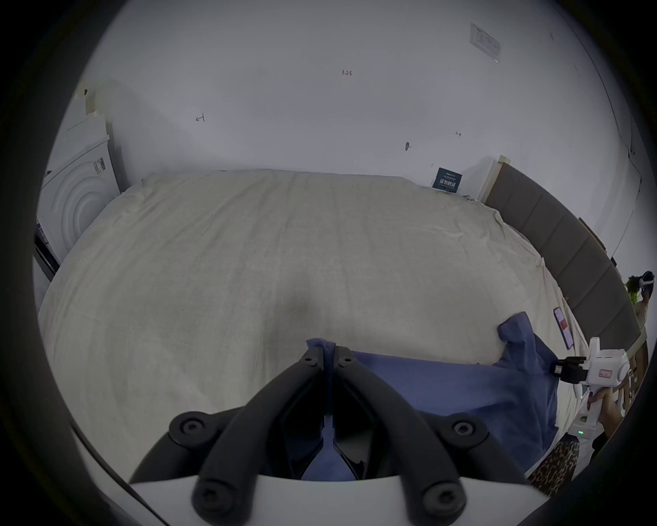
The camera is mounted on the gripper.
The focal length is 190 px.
Input: Point 445,291 — depth? Answer in cm.
Output: 37.6 cm
Input: Camera-to-point 461,260 range? Answer in cm.
Output: 46.1 cm
Input: Farther one, point 414,318 or point 446,116?
Output: point 446,116
Input: please estimate depth for point 172,311
Answer in cm.
Output: 25.9 cm
Input: Please give distance of point 445,291 from point 461,260. Answer in cm.
Output: 15.8 cm
Input: I'm wondering how far point 446,116 is from point 486,360. Answer in cm.
Output: 101.8 cm
